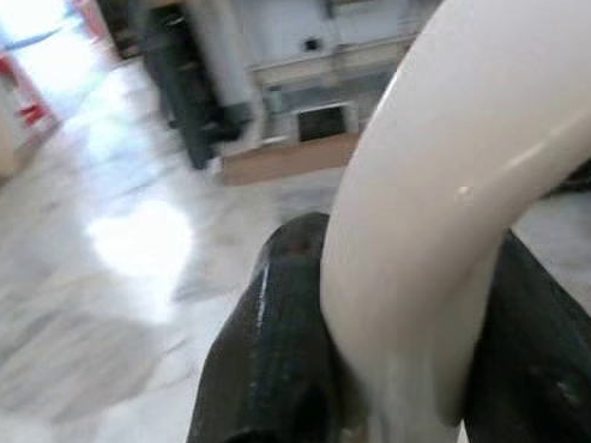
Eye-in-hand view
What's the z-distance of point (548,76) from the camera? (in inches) About 2.7in from the camera.
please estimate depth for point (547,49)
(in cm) The camera is 6.9cm from point (547,49).
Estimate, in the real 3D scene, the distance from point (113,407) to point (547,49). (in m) About 1.109m apart.
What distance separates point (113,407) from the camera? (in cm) Close to 101.2cm.
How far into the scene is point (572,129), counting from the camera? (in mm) 69mm from the camera.
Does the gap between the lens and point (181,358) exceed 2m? Nope
